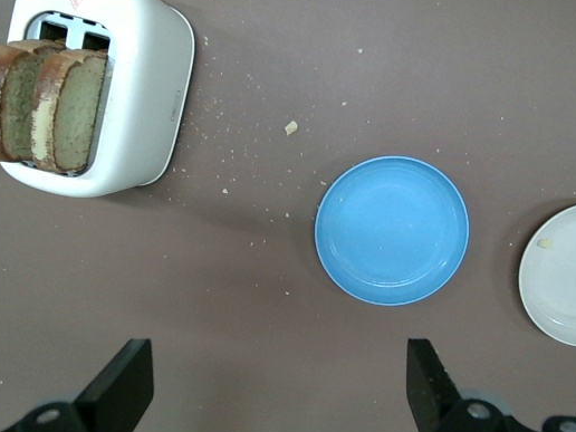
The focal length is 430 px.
**Question:** Is the plate located at (392,218) left or right of the robot hand?
A. right B. left
**Answer:** A.

**Question:** In the direction the gripper is pointing, how far off is the slice located at (67,90)?
A. 10.1 centimetres B. 19.8 centimetres
**Answer:** B.

**Question:** In the end effector frame, what up/down move lines me up with the slice located at (67,90)?
A. up 12.2 centimetres B. down 12.2 centimetres
**Answer:** A.

**Question:** How far forward along the gripper's pointing direction does the plate located at (392,218) sit relative to the gripper's fingertips?
A. 188.3 centimetres B. 41.0 centimetres C. 87.8 centimetres
**Answer:** B.

**Question:** Left or right: which way must the jaws travel to line up with the slice located at (67,90)?
A. right B. left
**Answer:** B.

